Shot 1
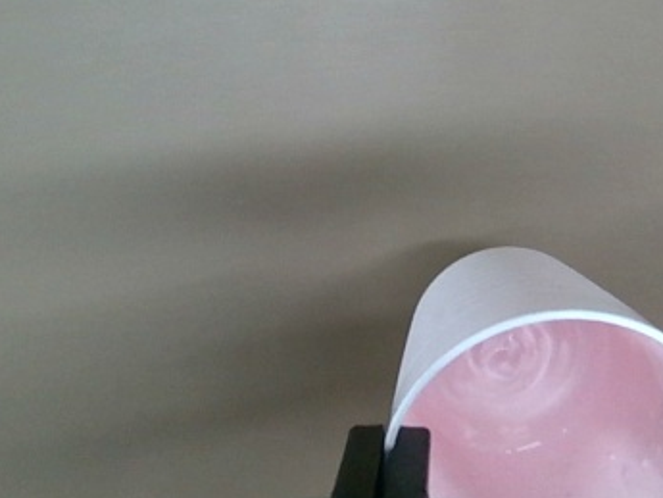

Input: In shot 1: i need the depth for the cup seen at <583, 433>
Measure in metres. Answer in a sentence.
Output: I'd say 0.215 metres.
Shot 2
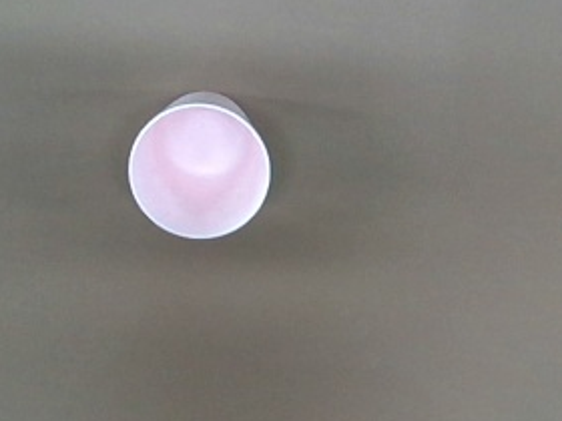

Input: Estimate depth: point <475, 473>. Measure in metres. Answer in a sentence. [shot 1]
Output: I'd say 0.215 metres.
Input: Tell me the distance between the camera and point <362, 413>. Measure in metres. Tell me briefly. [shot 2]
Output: About 0.577 metres.
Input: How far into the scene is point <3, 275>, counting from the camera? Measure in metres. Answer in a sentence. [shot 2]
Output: Its depth is about 0.522 metres.
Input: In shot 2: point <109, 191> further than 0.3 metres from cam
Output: yep
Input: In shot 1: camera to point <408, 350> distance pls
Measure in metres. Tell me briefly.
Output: Approximately 0.200 metres.
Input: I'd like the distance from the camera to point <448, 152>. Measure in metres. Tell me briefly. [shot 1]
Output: Close to 0.276 metres.
